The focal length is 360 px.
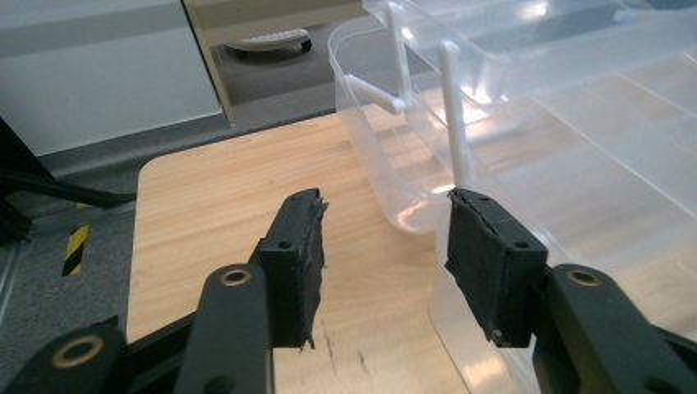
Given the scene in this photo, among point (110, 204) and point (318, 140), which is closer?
point (318, 140)

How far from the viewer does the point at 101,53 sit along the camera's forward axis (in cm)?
111.6

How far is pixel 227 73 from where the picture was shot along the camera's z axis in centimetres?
173.6

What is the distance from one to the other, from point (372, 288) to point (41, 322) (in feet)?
3.504

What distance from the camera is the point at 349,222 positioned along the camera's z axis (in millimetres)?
345

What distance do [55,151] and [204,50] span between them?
2.177ft

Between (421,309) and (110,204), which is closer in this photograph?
(421,309)

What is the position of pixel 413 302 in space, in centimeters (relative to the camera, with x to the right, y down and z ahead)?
(5.2, 8.6, 28.7)

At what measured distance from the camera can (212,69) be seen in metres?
1.277

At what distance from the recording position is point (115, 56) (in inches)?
44.76

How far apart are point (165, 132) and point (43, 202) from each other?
46.0 centimetres

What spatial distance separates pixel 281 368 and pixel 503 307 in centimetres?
22.5

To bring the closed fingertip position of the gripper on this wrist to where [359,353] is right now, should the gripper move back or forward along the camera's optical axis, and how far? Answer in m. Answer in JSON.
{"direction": "forward", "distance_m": 0.149}

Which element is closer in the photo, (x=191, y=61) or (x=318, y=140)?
(x=318, y=140)

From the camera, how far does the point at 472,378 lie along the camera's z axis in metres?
0.247

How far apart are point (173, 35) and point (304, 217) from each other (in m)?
1.314

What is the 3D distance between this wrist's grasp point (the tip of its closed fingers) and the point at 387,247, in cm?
21.5

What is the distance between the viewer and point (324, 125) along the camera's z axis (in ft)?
1.468

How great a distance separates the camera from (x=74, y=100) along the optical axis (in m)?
1.185

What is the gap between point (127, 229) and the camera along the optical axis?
1.122 metres

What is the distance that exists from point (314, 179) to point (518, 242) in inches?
12.64

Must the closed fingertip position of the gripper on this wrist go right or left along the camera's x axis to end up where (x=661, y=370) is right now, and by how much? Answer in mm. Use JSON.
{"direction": "right", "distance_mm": 32}

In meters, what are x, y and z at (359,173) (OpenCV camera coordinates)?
(0.011, -0.025, 0.389)

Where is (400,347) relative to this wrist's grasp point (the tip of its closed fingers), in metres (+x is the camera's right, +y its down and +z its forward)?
(0.028, 0.104, 0.150)

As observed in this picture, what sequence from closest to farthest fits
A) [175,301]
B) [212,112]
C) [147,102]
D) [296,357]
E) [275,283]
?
[275,283] < [296,357] < [175,301] < [147,102] < [212,112]

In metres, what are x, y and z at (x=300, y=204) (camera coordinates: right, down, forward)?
(-0.013, 0.002, 0.092)

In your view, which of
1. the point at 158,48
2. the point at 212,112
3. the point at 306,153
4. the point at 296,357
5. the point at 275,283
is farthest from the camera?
the point at 212,112
